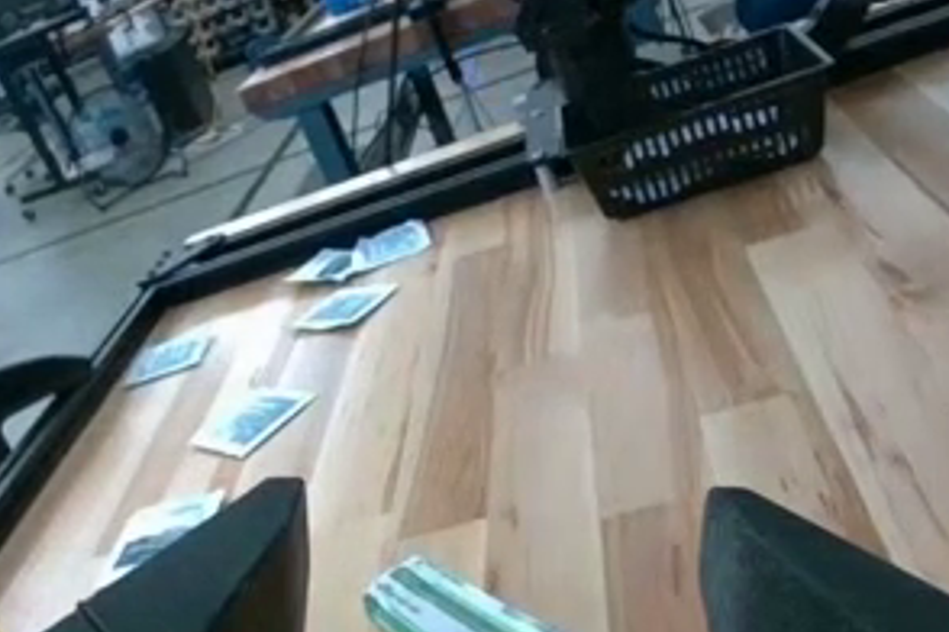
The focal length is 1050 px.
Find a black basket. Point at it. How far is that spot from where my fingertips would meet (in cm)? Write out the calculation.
Where the fingertips would meet: at (528, 542), depth ≈ 11.0 cm
Black basket: at (698, 153), depth ≈ 64.3 cm
Ahead = object depth − fingertip depth = 64.3 − 11.0 = 53.3 cm
Right of the fingertips ≈ 15.4 cm
Down from the fingertips ≈ -14.6 cm
Straight-line distance = √(ahead² + right² + down²) = √(53.3² + 15.4² + (-14.6)²) = 57.4 cm
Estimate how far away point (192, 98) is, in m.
4.799
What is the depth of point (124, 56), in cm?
471.9
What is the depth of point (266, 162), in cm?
409.6
